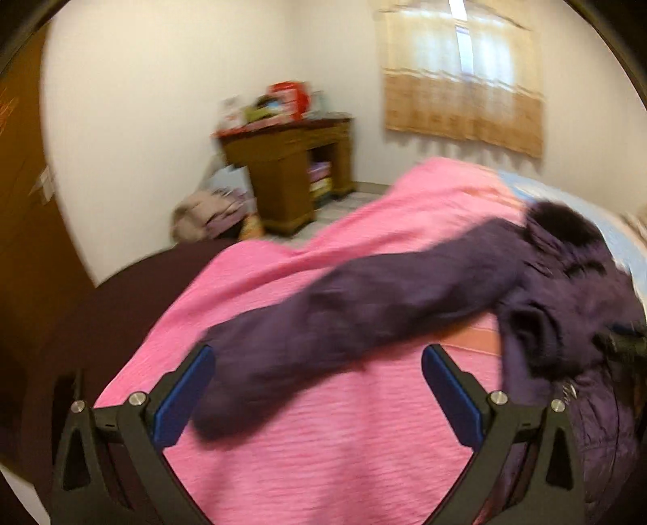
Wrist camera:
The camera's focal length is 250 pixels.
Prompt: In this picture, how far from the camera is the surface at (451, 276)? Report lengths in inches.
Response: Approx. 8.7 inches.

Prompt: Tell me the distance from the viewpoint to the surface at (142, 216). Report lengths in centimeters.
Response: Approx. 117.9 centimeters.

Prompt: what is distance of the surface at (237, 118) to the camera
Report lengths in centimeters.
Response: Approx. 137.2 centimeters.

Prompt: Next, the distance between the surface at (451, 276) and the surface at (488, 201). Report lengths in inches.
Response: Approx. 20.5 inches.

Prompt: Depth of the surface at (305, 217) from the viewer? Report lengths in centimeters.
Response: Approx. 175.2 centimeters.

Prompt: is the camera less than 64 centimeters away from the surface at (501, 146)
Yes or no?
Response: No.

